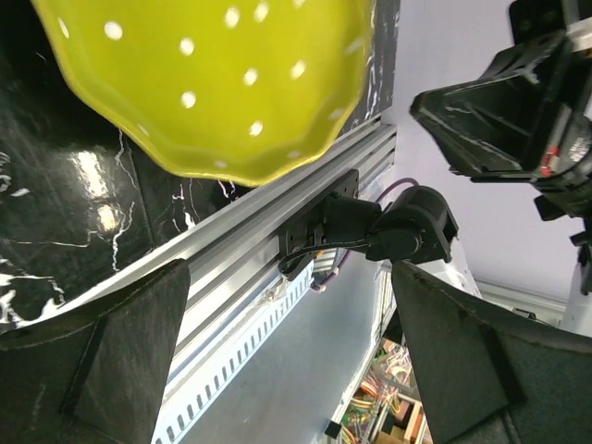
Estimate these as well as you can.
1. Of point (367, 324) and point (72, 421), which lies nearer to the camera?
Point (72, 421).
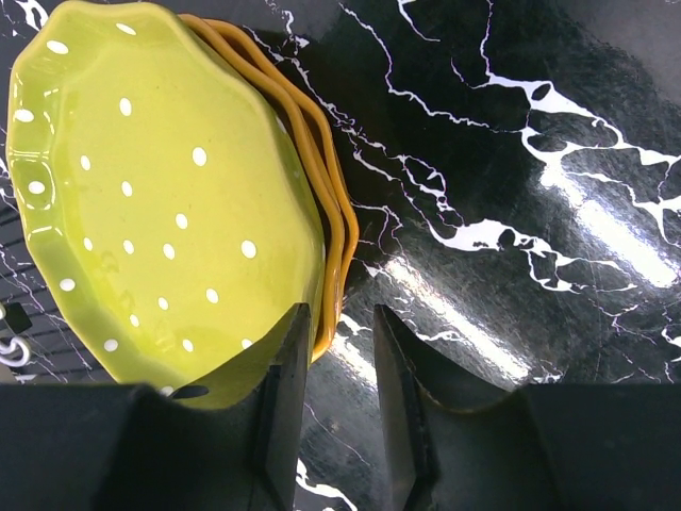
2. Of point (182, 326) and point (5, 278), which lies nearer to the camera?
Point (182, 326).
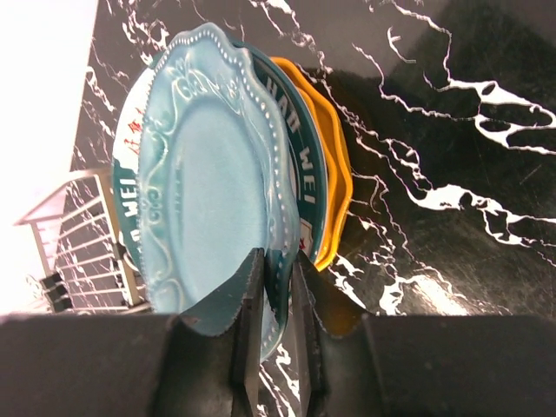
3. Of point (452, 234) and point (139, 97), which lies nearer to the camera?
Point (452, 234).
